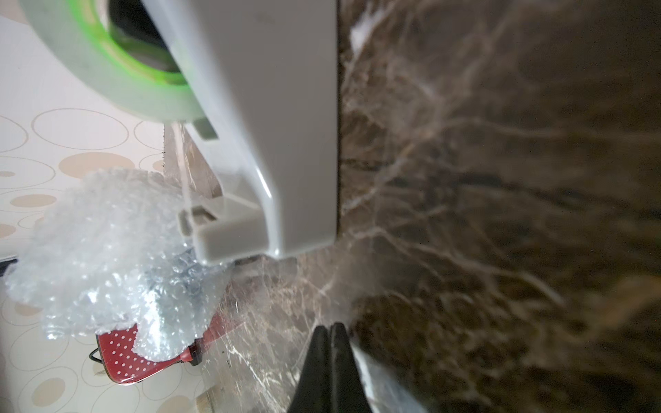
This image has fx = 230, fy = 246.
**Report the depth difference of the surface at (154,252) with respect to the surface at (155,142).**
-33.3 cm

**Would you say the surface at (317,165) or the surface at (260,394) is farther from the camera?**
the surface at (260,394)

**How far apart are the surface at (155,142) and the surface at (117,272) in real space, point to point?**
44.2 cm

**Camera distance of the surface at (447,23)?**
4.8 cm

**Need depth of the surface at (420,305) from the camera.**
6.7 cm

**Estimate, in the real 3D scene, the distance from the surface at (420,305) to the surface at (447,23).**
6.5 cm

